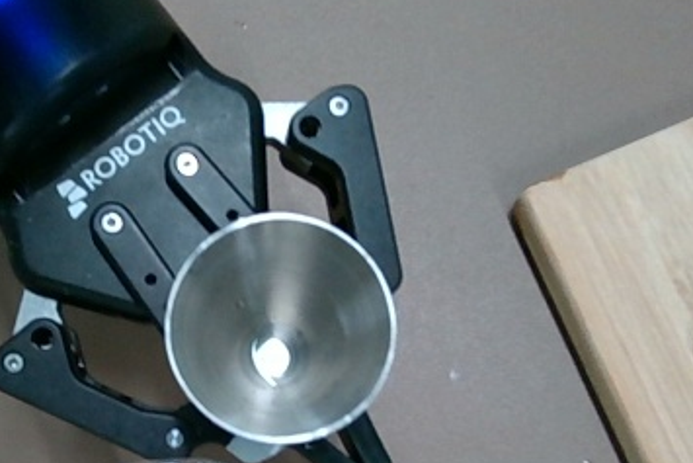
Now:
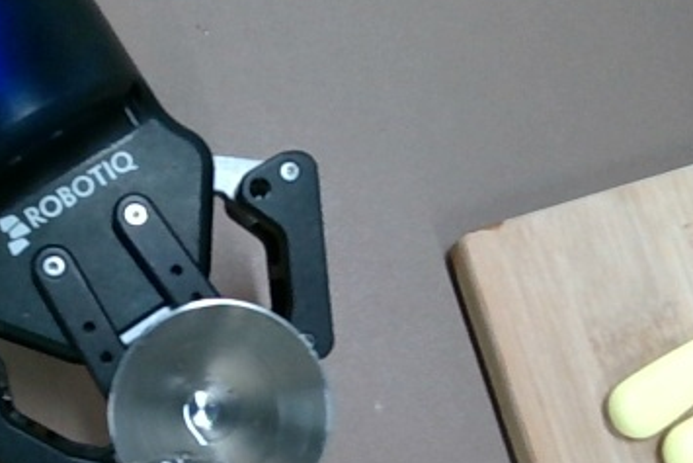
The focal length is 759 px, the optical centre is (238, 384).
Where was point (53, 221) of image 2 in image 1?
[108, 181]
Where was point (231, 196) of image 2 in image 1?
[283, 142]
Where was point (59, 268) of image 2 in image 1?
[117, 224]
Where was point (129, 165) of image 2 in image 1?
[178, 119]
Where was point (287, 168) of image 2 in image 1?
[337, 103]
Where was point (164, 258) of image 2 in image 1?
[220, 205]
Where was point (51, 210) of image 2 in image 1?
[106, 171]
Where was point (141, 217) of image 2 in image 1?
[192, 166]
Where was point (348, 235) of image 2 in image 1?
[405, 201]
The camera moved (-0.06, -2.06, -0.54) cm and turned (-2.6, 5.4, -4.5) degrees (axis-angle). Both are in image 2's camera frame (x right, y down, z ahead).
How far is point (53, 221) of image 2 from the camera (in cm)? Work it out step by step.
In image 1: (108, 181)
Lens distortion: small
Without the rotation = (108, 181) rotated by (2.6, -5.4, 4.5) degrees = (49, 126)
Parallax in y = 126 - 221 = -95 px
Pixels from centre = 126 - 384 = -258 px
Depth = (focal length * move down - pixels from centre * move ahead) / parallax = (759 * (-2.06) - (-258) * (-0.54)) / (-95) = (-1563.54 - 139.32) / (-95) = -1702.86 / (-95) = 17.9 cm
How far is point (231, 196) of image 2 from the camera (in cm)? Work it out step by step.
In image 1: (283, 142)
Lens distortion: small
Without the rotation = (283, 142) rotated by (2.6, -5.4, 4.5) degrees = (232, 106)
Parallax in y = 106 - 196 = -90 px
Pixels from centre = 106 - 384 = -278 px
Depth = (focal length * move down - pixels from centre * move ahead) / parallax = (759 * (-2.06) - (-278) * (-0.54)) / (-90) = (-1563.54 - 150.12) / (-90) = -1713.66 / (-90) = 19.0 cm
